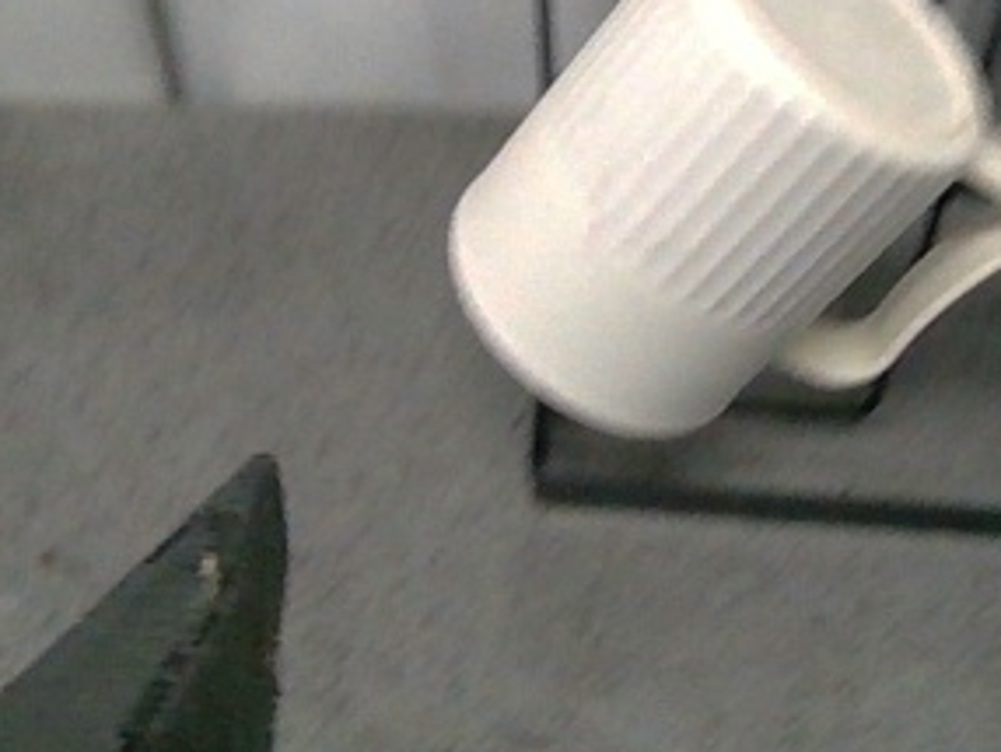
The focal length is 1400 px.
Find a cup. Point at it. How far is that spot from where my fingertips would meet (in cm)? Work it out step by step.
Where the fingertips would meet: at (657, 491), depth ≈ 10.0 cm
Cup: at (775, 99), depth ≈ 25.5 cm
Forward = object depth − fingertip depth = 25.5 − 10.0 = 15.5 cm
Right of the fingertips ≈ 3.4 cm
Down from the fingertips ≈ -3.7 cm
Total distance = √(forward² + right² + down²) = √(15.5² + 3.4² + (-3.7)²) = 16.3 cm
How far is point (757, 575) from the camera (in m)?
0.354
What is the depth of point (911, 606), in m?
0.346
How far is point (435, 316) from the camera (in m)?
0.423
